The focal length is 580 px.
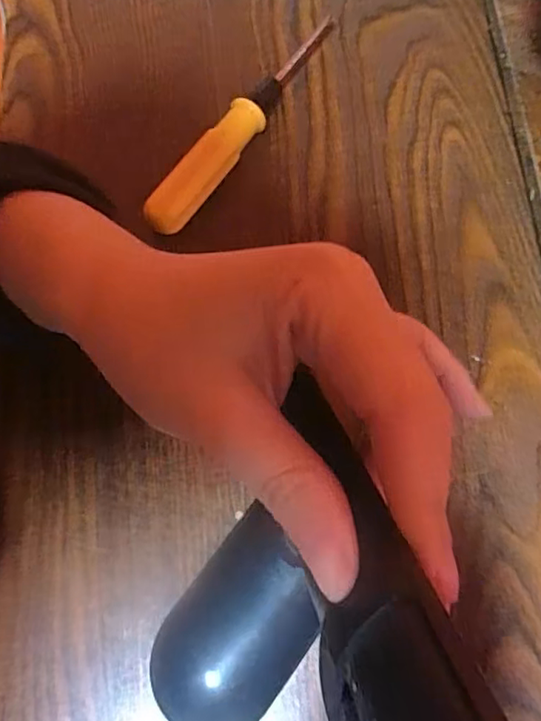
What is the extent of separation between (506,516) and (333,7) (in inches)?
11.20

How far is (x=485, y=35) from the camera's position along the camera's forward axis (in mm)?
298

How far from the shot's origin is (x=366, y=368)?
0.405 ft

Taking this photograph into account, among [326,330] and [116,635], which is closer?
[326,330]

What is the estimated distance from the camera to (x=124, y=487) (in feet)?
0.821

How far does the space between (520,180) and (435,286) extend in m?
0.073

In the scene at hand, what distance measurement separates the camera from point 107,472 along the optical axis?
0.253m

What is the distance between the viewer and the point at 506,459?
24.5 centimetres

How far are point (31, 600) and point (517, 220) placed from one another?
271 millimetres

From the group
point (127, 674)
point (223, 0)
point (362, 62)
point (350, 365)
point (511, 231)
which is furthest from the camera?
point (223, 0)

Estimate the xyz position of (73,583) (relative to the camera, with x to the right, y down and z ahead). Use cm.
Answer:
(-7.7, 8.6, 24.0)

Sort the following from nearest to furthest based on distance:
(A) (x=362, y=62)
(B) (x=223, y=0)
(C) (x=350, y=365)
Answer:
(C) (x=350, y=365) → (A) (x=362, y=62) → (B) (x=223, y=0)

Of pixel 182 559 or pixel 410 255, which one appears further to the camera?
pixel 410 255

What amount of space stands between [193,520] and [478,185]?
0.685 ft

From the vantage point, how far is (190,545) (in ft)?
0.795

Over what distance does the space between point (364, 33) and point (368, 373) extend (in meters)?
0.267

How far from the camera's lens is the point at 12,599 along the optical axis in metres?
0.240

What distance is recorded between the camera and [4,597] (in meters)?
0.241

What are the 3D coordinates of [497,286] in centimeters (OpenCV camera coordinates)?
(10.8, -3.6, 26.7)

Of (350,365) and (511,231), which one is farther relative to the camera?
(511,231)

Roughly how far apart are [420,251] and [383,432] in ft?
0.577

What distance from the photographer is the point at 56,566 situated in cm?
24.3

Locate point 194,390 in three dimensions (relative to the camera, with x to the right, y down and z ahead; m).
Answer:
(-0.018, 0.006, 0.141)
